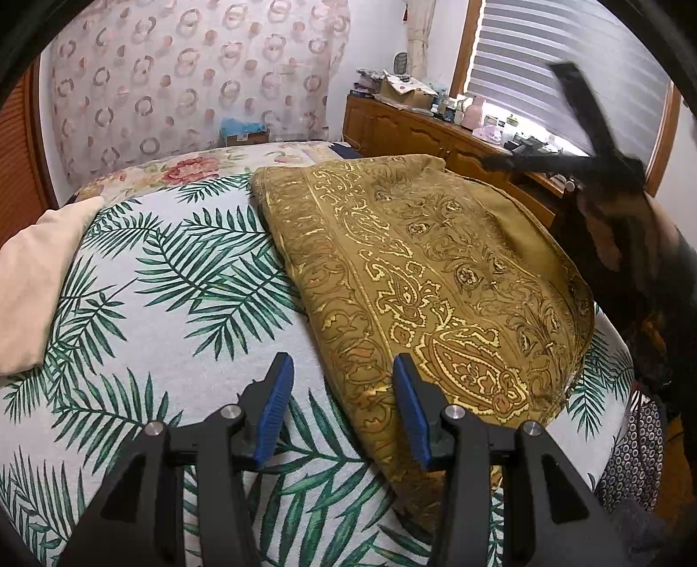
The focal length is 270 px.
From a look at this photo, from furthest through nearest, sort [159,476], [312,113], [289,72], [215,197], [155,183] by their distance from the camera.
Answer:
[312,113] > [289,72] > [155,183] > [215,197] > [159,476]

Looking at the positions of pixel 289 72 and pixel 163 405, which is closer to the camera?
pixel 163 405

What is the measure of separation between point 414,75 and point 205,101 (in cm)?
155.0

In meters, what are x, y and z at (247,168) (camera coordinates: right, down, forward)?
(-0.418, -0.483, 1.000)

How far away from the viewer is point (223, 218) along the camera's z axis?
24.4 centimetres

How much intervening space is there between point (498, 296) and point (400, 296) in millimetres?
90

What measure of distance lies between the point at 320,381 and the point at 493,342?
113 mm

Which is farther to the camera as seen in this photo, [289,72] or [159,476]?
[289,72]

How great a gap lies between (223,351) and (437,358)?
0.418 feet

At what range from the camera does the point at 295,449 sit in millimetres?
117

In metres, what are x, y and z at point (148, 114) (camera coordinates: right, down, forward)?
(-1.346, -1.162, 1.182)

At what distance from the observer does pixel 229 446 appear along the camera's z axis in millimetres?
60

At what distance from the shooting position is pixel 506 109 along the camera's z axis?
1.27m

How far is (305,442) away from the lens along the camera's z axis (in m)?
0.12

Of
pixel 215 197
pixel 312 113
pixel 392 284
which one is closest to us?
pixel 392 284

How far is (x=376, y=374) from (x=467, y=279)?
4.81 inches

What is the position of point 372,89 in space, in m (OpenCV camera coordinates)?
(0.184, -1.473, 1.663)

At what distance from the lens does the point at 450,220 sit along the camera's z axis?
258 millimetres

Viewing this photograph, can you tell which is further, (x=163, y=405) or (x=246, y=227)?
(x=246, y=227)

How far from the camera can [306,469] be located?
0.361 feet

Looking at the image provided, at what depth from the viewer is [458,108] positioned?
4.601 feet

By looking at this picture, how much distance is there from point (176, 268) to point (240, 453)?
0.18 m

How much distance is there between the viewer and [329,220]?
0.22 meters
